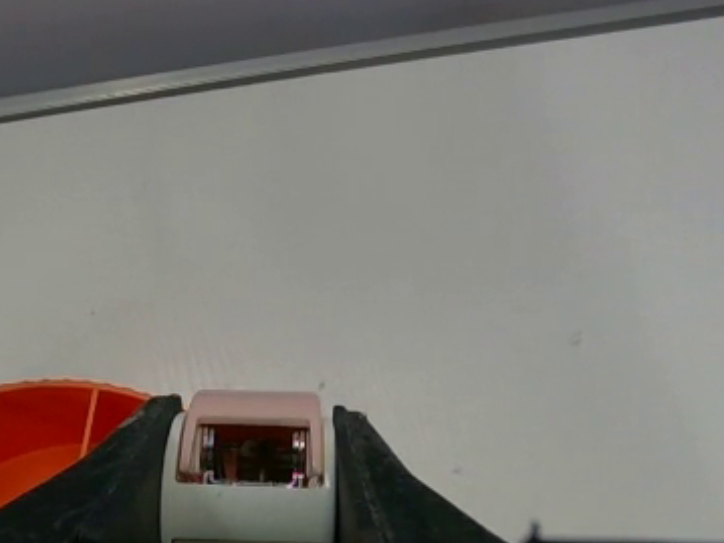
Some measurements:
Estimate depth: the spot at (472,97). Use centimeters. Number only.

40.2

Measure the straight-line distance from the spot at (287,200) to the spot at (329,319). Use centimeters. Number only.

6.0

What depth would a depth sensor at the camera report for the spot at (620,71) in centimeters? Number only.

42.6

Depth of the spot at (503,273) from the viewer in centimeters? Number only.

36.3

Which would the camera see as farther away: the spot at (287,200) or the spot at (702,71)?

spot at (702,71)

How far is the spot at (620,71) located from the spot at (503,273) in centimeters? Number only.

13.8

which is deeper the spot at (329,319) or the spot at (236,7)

spot at (236,7)

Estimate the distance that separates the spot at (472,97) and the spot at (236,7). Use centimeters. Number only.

12.5

